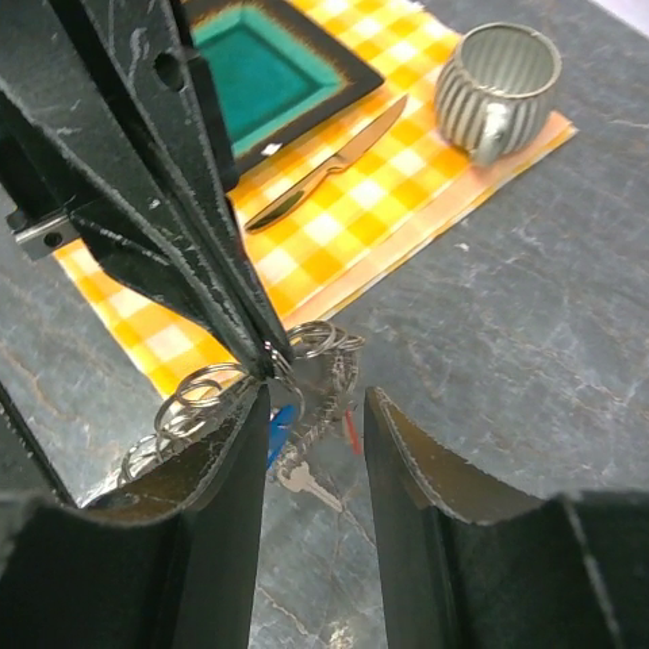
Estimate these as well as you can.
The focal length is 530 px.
Prompt: Please identify which of the small key at <300, 480> and the ribbed grey cup is nearest the camera.
Response: The small key

Prompt: Looking at the ribbed grey cup, how wide is it in mm?
Response: 93 millimeters

